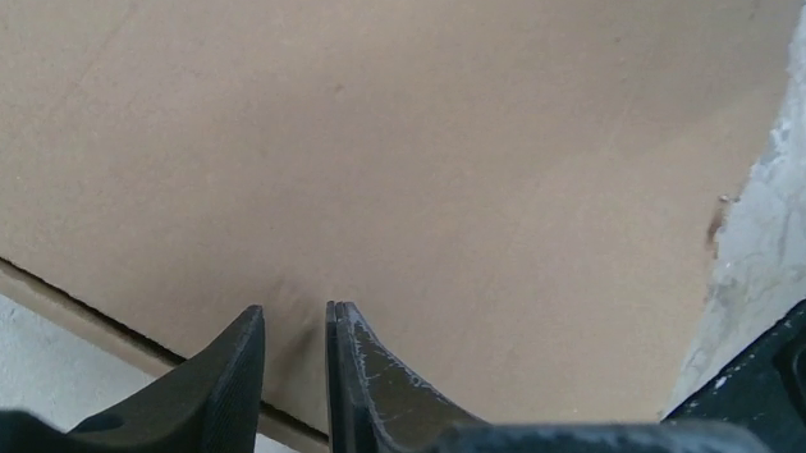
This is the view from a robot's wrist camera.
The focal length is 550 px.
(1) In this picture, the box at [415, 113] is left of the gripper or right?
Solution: Right, as far as I can tell.
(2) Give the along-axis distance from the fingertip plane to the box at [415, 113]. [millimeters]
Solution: 59 mm or so.
